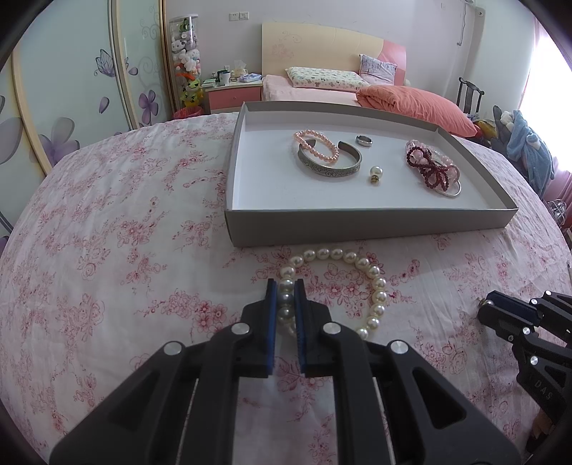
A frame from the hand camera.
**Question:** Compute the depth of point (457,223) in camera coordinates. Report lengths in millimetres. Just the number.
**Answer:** 150

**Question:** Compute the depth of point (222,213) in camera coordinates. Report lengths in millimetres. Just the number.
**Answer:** 168

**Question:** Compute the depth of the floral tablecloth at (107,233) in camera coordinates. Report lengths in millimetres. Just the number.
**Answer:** 149

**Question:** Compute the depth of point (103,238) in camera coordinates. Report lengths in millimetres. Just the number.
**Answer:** 146

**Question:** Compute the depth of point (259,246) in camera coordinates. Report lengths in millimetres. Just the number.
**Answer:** 149

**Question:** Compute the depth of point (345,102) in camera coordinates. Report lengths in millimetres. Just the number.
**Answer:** 1241

